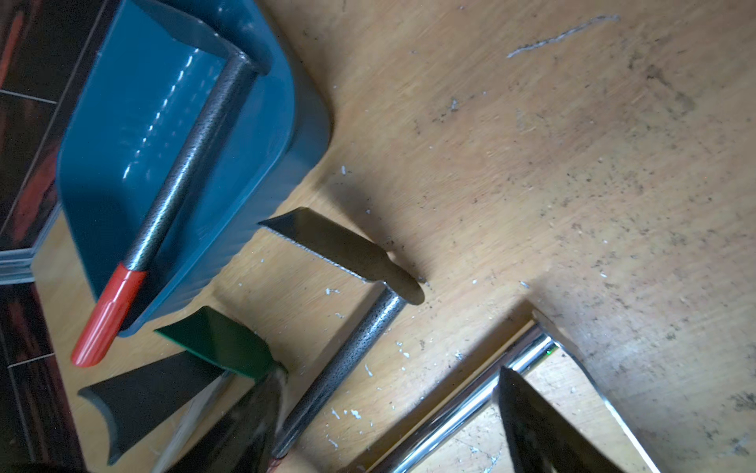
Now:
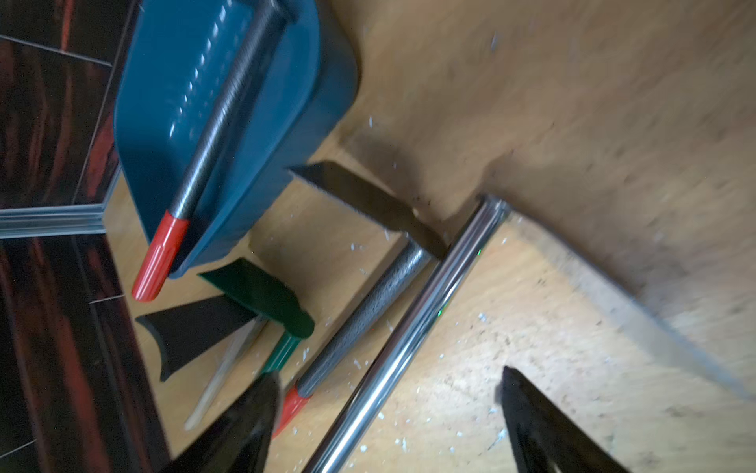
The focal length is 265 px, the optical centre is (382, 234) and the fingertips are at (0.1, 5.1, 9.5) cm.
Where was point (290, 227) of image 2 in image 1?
[261, 272]
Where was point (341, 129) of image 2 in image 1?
[314, 176]
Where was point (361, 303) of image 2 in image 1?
[338, 351]
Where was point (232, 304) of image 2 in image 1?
[194, 362]
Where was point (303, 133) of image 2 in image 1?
[277, 182]
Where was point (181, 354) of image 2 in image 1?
[133, 428]
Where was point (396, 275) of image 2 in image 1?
[374, 321]
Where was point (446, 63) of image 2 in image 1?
[413, 120]
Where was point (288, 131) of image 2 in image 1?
[262, 180]
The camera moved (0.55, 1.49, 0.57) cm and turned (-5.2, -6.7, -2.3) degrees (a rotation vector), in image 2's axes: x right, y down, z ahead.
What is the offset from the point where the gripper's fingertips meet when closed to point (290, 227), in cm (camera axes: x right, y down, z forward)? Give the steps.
Match in image 1: (261, 272)
Lens distortion: small, but non-square pixels can throw off triangulation
Depth by eye ≈ 30.9 cm
Right of the camera = (x - centre x) × depth / focal length = (290 - 382) × 30.9 / 265 = -10.7 cm
Down from the camera = (y - centre y) × depth / focal length = (227 - 234) × 30.9 / 265 = -0.8 cm
Offset = (right, down, depth) - fingertips = (-10.7, -0.8, 30.9) - (0.1, 5.1, 9.5) = (-10.8, -5.9, 21.4) cm
If I closed now, would that point be between the fingertips? no
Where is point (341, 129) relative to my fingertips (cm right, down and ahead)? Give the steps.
Match in image 1: (314, 176)
Lens distortion: small, but non-square pixels can throw off triangulation
Depth by eye ≈ 25.7 cm
Right of the camera ≈ -4.0 cm
Down from the camera ≈ -9.5 cm
Offset = (right, down, depth) - fingertips = (-4.0, -9.5, 25.7) - (0.1, 5.1, 9.5) = (-4.1, -14.6, 16.2) cm
If I closed now, would that point be between the fingertips? no
